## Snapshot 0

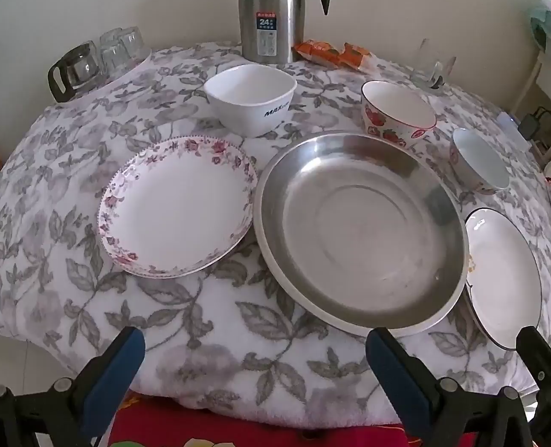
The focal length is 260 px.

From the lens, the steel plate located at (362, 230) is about 26.9 centimetres away.
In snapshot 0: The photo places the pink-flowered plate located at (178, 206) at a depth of 27.8 centimetres.
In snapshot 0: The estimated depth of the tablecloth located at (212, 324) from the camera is 21.6 centimetres.
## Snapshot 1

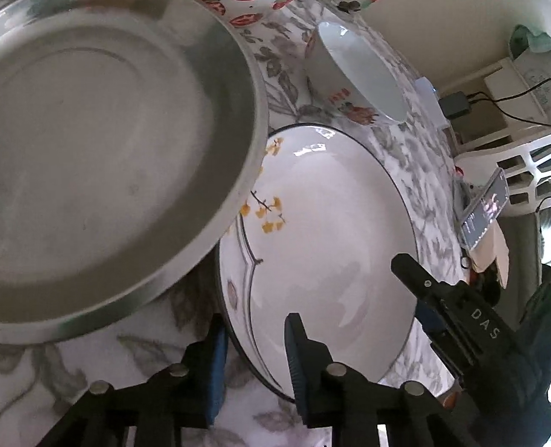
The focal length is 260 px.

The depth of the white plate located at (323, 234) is 18.0 centimetres.
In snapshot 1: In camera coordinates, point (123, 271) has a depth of 9.2 centimetres.
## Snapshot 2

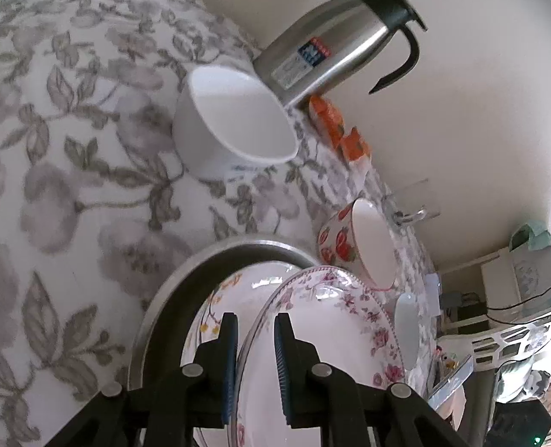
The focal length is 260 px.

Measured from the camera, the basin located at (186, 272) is 15.2 centimetres away.
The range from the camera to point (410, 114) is 50.1 centimetres.
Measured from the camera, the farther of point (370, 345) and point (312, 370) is point (370, 345).
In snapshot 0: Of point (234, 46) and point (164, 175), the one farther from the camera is point (234, 46).
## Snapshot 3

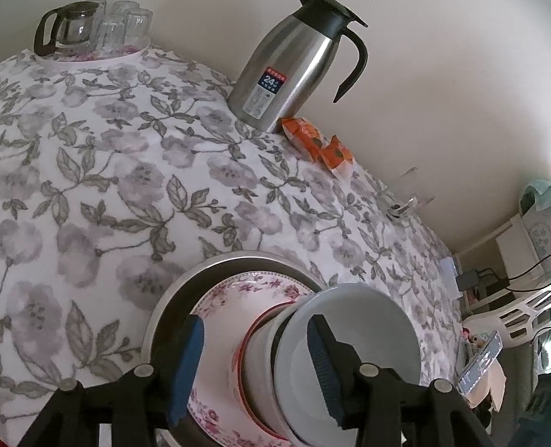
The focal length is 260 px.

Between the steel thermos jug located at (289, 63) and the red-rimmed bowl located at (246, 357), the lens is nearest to the red-rimmed bowl.
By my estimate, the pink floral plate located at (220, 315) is 23.1 centimetres from the camera.
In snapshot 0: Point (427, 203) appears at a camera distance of 28.1 centimetres.
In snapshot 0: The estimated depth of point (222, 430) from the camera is 15.8 centimetres.
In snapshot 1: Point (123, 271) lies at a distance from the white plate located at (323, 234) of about 13.0 centimetres.
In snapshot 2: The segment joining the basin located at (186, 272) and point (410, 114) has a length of 57.3 centimetres.
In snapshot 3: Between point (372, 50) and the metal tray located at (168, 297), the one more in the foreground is the metal tray located at (168, 297).
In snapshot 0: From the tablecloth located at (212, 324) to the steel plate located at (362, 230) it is 17.7 centimetres.
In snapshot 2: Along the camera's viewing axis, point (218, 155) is 18.8 centimetres out.
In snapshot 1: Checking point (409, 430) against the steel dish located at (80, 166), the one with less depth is point (409, 430).
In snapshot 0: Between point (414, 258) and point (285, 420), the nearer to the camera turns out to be point (285, 420).
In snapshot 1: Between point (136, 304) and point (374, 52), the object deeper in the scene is point (374, 52).
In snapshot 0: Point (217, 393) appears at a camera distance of 18.2 centimetres.
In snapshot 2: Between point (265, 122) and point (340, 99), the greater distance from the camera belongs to point (340, 99).
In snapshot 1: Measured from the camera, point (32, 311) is 6.2 centimetres away.
